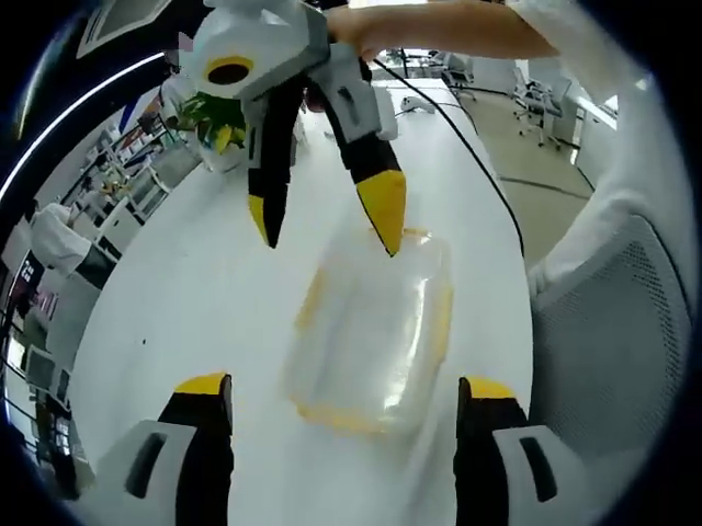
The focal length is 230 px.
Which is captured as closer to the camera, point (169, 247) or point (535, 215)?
point (169, 247)

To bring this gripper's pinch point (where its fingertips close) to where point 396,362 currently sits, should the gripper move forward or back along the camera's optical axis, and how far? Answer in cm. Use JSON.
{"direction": "forward", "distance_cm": 9.1}

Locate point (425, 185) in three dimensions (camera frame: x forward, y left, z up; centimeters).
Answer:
(36.6, -13.3, 14.8)

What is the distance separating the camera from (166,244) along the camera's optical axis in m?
0.499

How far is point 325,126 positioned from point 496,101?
4.224 meters

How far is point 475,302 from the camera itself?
229mm

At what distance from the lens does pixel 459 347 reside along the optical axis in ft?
0.678

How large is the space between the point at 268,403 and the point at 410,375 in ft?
0.510

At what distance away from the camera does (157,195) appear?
2.014 meters

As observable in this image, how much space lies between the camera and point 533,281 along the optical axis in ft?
0.725

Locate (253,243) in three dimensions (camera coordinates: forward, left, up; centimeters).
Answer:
(37.9, 16.3, 4.8)

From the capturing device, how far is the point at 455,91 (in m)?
2.722

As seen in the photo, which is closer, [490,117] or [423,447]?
[423,447]

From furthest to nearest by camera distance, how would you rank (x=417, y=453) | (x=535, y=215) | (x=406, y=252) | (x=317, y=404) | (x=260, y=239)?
1. (x=535, y=215)
2. (x=260, y=239)
3. (x=406, y=252)
4. (x=317, y=404)
5. (x=417, y=453)

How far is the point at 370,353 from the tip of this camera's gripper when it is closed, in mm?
111

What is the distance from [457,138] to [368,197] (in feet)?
1.685

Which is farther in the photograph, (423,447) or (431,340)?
(431,340)

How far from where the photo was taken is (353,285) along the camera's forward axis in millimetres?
281

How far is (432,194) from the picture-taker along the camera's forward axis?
1.141 feet

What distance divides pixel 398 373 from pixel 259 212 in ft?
0.634

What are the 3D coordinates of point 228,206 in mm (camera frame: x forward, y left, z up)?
(497, 289, 158)

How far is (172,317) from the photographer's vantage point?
1.077 feet

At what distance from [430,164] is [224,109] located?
1.598 ft

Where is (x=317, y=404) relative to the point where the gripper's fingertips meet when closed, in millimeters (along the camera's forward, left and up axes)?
(82, 28, -84)

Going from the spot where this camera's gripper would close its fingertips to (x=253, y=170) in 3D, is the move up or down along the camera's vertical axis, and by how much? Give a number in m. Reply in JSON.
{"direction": "up", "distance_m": 0.129}

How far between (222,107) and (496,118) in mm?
3389

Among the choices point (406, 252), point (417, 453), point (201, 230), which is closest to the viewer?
point (417, 453)
